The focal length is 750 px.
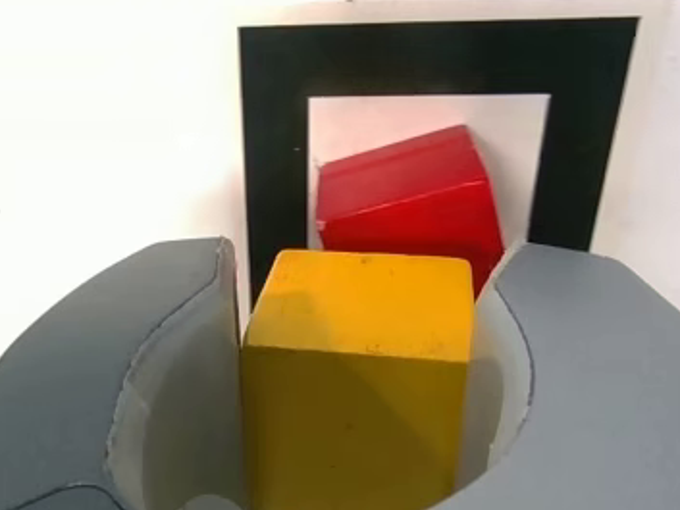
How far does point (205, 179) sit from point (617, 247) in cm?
11.8

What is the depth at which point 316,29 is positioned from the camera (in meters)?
0.20

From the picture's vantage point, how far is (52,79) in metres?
0.20

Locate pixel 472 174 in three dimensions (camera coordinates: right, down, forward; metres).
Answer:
(0.029, -0.018, 0.178)

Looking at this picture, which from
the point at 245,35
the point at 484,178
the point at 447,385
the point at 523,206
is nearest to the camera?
the point at 447,385

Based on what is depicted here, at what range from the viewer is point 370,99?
0.20 metres

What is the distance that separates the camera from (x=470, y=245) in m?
0.18

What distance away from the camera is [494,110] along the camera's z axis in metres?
0.21

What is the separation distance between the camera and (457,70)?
0.20 metres

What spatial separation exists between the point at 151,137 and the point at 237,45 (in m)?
0.04

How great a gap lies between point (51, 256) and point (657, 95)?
17.5 centimetres

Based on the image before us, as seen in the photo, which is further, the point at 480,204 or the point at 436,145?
the point at 436,145

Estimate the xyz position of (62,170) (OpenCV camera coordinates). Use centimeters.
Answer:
(-8.1, -2.5, 21.3)

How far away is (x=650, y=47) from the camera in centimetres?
20.1

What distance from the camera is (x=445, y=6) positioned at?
0.20m

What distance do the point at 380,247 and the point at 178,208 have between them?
7.0 centimetres

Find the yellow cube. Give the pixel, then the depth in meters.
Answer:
(351,412), 0.129 meters

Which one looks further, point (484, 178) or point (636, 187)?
point (636, 187)
